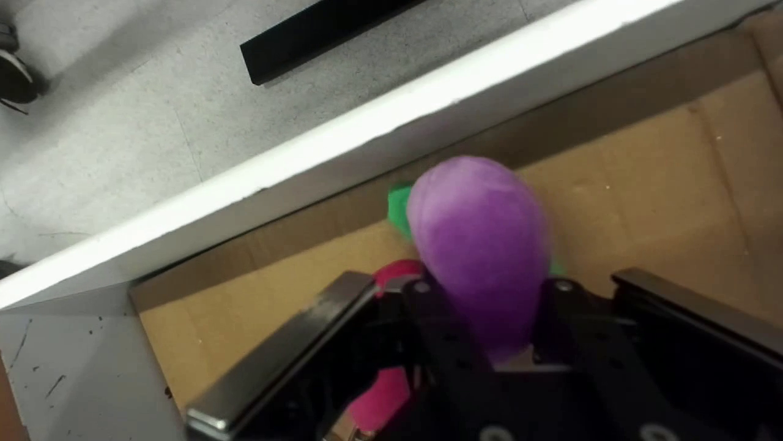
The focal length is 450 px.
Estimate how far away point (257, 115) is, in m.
0.790
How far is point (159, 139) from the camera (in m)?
0.845
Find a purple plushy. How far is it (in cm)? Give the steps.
Position in the image: (474, 210)
Edge pixels: (441, 284), (542, 213)
Size in pixels = √((542 − 441)² + (284 − 213)²) = 123 px
Real size ≈ 4.0 cm
Distance = focal length × real size / size in pixels = 450 × 4.0 / 123 = 14.6 cm
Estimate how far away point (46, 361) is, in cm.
21.1
